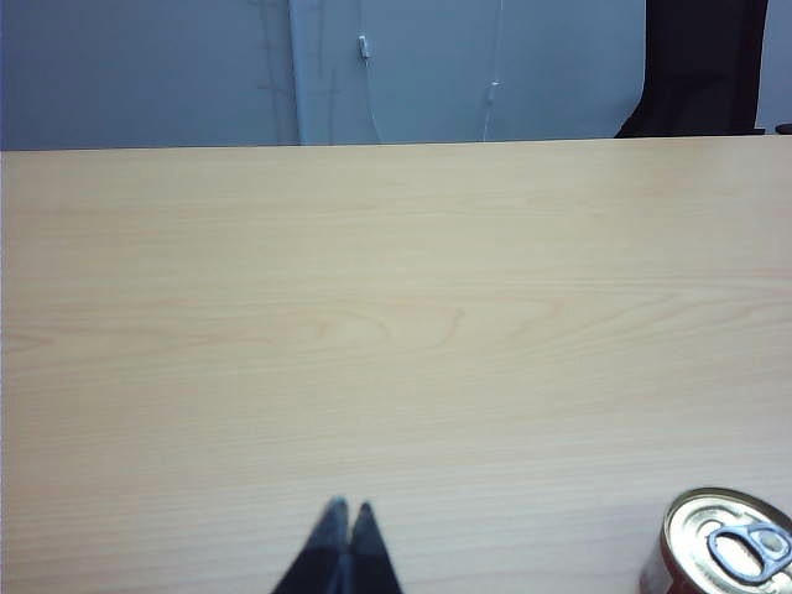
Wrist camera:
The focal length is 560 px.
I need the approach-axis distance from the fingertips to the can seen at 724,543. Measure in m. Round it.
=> 0.07 m more.
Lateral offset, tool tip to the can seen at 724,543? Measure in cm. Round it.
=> 12 cm to the right.
